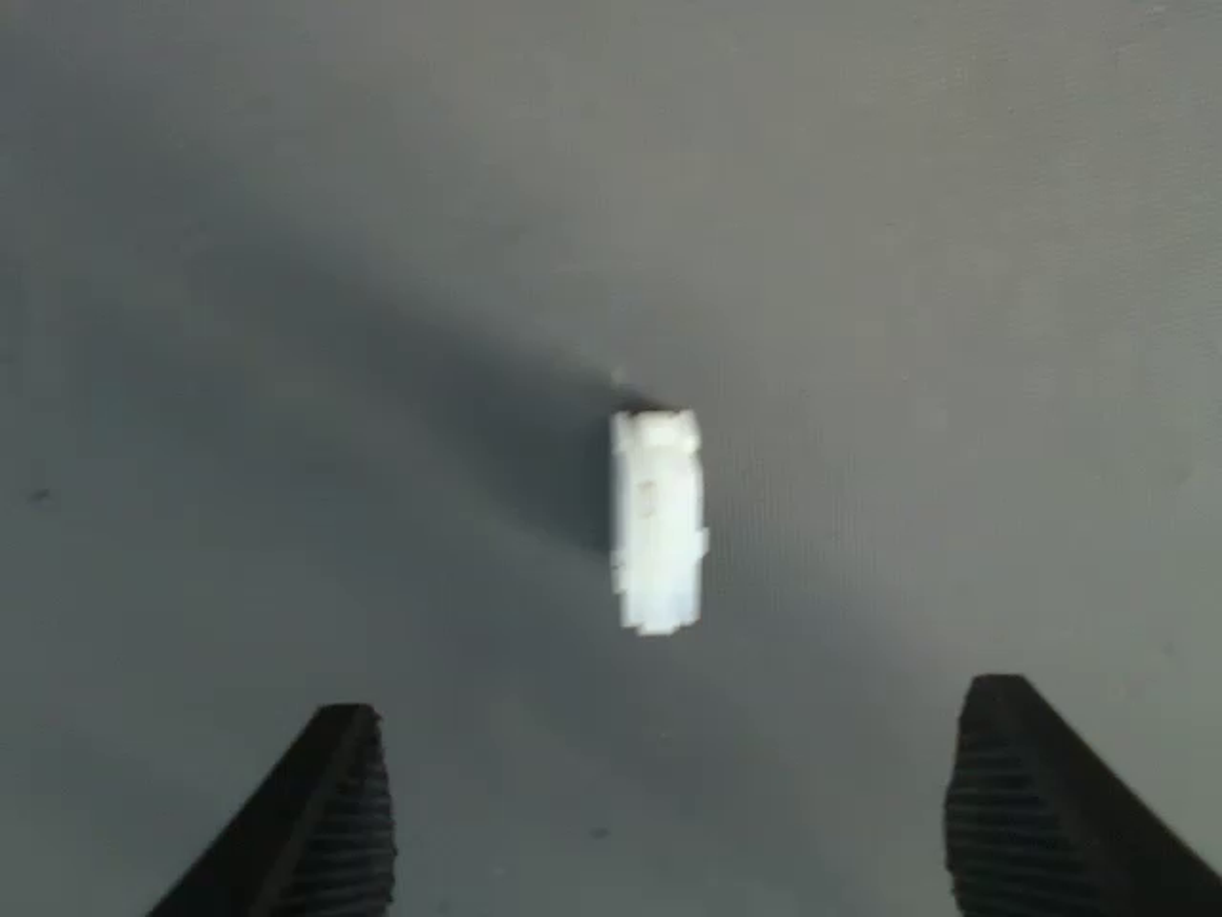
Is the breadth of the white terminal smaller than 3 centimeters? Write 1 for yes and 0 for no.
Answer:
1
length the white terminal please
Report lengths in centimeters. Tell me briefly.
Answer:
Along its longest axis, the white terminal measures 3.1 centimeters.
